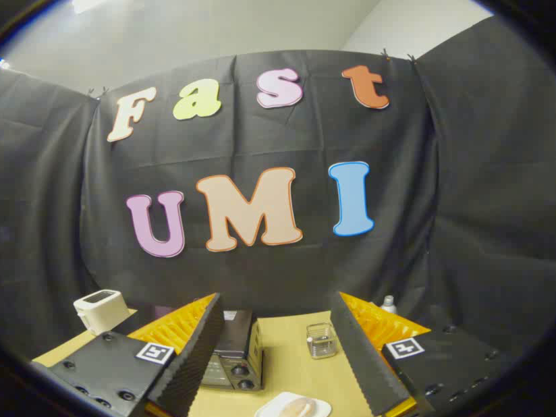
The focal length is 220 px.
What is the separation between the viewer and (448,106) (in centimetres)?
62.4

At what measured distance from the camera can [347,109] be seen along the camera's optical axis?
78.1 cm

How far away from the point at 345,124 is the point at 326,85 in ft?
0.762

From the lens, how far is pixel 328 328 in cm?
56.3

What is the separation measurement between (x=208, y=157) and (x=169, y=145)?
20.4 cm

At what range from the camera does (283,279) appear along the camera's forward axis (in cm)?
77.8

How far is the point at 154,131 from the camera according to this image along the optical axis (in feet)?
2.654

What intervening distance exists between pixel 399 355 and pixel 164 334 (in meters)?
0.103

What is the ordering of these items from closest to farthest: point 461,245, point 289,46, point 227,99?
point 461,245, point 227,99, point 289,46

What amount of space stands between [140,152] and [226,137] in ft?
1.330

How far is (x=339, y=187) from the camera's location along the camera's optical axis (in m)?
0.773

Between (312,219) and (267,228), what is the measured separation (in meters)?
0.162

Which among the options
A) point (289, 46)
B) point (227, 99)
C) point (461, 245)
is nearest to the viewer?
point (461, 245)

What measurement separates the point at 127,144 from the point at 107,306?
2.590 ft

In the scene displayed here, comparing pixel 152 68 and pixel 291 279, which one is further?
pixel 152 68

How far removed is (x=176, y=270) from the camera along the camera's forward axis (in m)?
0.789

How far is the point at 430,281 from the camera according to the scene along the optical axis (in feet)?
2.474

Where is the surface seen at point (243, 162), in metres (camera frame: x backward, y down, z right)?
(-0.786, -0.191, -0.124)

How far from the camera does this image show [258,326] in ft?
1.677

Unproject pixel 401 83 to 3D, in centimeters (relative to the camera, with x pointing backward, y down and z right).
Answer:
(-76.7, -68.6, 59.0)

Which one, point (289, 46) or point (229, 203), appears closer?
point (229, 203)

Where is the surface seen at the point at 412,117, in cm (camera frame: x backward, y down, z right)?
(-75.6, -45.8, 58.6)

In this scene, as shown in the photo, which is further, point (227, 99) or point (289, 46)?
point (289, 46)
